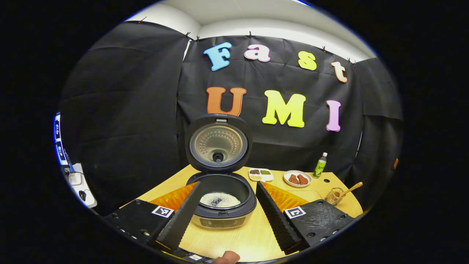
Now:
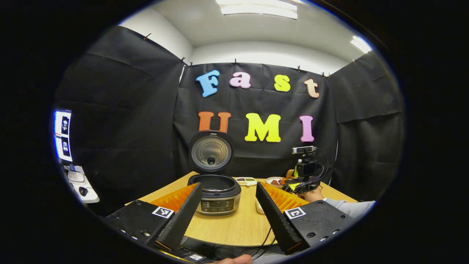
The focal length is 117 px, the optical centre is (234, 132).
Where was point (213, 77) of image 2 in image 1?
[224, 49]
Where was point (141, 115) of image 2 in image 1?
[138, 96]
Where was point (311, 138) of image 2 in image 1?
[337, 128]
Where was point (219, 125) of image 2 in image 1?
[231, 103]
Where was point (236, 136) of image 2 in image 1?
[253, 117]
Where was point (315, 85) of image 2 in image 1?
[342, 68]
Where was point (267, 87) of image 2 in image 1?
[290, 63]
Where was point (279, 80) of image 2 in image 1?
[303, 57]
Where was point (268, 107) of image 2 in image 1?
[291, 85]
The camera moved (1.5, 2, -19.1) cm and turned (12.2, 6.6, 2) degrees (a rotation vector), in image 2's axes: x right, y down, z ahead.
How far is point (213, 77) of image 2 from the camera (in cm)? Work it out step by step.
Match in image 1: (224, 49)
Lens distortion: too large to triangulate
Estimated depth ≈ 117.0 cm
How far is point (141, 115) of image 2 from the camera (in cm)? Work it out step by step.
Match in image 1: (138, 96)
Lens distortion: too large to triangulate
Estimated depth ≈ 73.9 cm
